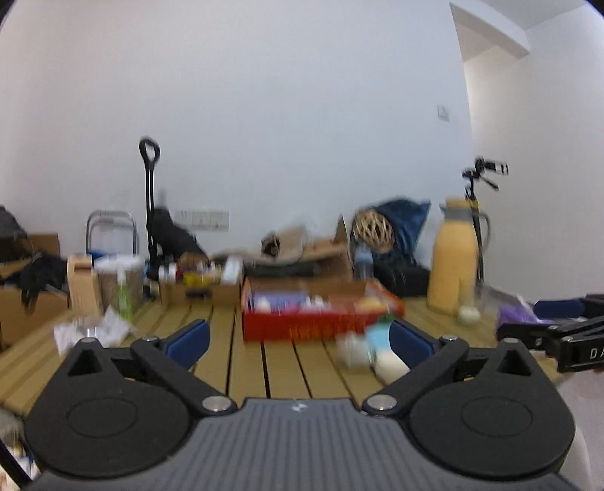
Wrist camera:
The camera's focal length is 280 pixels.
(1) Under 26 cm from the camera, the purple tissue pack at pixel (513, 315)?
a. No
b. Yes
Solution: a.
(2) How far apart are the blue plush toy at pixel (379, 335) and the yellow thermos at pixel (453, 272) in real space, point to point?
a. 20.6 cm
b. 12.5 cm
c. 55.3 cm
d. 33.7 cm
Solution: d.
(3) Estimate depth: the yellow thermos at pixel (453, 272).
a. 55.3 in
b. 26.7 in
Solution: b.
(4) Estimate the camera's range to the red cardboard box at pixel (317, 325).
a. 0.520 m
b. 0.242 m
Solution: a.
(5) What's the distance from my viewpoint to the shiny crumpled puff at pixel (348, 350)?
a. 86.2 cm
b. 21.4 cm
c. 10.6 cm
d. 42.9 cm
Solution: d.
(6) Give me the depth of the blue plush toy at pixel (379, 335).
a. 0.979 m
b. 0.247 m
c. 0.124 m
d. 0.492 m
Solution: d.
